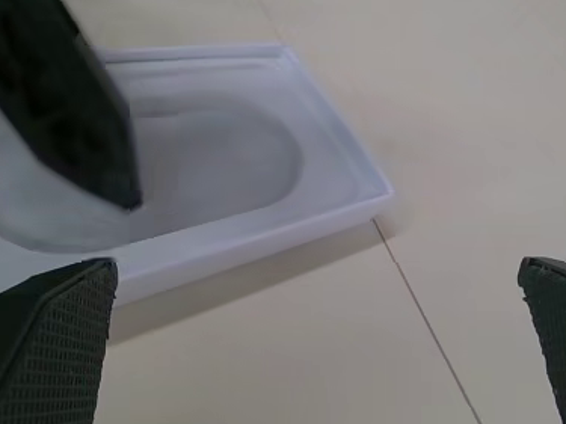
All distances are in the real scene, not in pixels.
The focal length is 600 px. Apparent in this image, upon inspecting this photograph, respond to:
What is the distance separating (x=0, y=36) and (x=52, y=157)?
38mm

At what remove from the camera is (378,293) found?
0.231 meters

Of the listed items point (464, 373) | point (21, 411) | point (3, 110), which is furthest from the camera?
point (464, 373)

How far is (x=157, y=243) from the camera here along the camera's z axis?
0.196 metres

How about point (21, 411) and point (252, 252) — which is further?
point (252, 252)

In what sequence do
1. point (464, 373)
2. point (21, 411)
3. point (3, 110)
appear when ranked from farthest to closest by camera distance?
point (464, 373) → point (3, 110) → point (21, 411)

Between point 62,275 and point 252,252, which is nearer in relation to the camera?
point 62,275

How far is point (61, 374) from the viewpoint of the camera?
0.244 feet

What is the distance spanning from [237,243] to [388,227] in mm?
76

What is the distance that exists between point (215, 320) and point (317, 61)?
0.556 ft

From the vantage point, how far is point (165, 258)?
0.194 meters

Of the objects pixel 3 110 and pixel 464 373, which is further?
pixel 464 373

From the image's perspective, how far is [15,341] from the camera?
0.066m

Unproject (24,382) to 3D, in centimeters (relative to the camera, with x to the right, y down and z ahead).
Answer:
(-2.9, 1.9, 6.4)

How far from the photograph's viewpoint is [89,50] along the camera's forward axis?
0.562 ft

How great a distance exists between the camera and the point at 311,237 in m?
0.233

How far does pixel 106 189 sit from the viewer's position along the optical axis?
7.46 inches

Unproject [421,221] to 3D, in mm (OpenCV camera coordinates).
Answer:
(62, 4, 268)

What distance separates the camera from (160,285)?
0.623 feet

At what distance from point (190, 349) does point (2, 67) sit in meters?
0.097

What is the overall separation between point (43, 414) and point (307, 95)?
9.39 inches

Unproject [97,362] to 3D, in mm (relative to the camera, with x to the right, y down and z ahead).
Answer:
(-29, 23, 90)

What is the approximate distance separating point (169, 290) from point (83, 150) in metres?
0.052
